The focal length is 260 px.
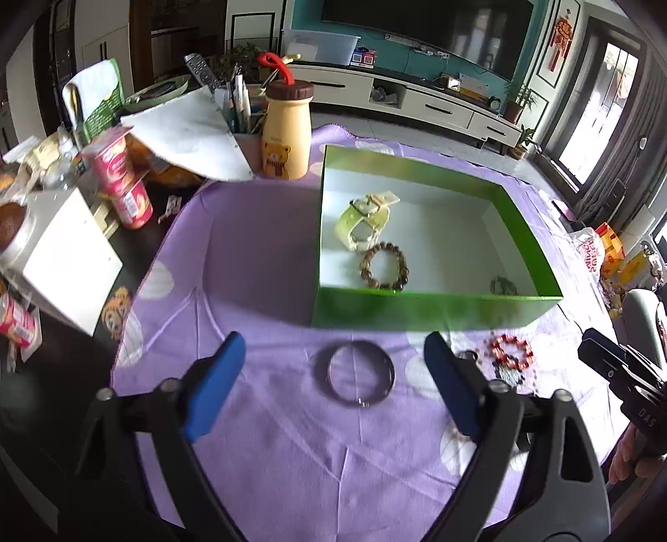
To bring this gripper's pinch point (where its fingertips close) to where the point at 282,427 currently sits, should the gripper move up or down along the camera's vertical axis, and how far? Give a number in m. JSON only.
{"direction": "down", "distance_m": 0.095}

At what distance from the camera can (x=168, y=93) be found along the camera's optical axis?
29.7 centimetres

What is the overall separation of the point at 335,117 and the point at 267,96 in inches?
62.82

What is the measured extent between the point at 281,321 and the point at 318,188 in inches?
8.16

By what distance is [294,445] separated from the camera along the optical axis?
16.3 centimetres

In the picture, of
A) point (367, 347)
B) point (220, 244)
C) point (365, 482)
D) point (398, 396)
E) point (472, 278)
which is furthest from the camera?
point (472, 278)

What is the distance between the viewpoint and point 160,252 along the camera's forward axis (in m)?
0.25

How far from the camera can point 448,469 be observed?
0.16 m

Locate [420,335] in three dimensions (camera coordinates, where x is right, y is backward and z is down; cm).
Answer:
(8.7, -24.0, 7.1)

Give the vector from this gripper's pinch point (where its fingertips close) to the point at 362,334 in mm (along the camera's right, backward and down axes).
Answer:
(27, -101, 30)

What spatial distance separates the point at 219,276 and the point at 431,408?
9.56 inches

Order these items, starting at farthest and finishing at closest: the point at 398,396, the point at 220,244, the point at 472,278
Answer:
the point at 472,278, the point at 220,244, the point at 398,396

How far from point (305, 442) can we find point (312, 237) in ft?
0.70

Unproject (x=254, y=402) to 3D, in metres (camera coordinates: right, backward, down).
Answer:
(-0.064, -0.180, 0.112)

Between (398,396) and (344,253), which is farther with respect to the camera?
(344,253)

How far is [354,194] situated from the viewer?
0.35 m

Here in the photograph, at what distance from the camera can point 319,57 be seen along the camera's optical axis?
50.63 inches

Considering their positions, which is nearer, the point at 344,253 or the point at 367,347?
the point at 367,347

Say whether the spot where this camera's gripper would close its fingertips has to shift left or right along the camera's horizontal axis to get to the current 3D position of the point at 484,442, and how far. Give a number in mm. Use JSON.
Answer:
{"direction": "right", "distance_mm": 39}

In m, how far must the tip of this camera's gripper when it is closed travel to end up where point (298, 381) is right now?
0.10

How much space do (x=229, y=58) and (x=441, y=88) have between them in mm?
1559

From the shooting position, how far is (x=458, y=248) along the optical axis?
32.3 centimetres

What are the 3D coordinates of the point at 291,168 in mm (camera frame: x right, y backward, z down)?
(-60, -344, -137)

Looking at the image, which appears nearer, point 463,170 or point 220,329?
point 220,329

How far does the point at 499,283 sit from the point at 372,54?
181.6 centimetres

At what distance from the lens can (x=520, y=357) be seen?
0.23 metres

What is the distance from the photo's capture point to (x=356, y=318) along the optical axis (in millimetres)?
210
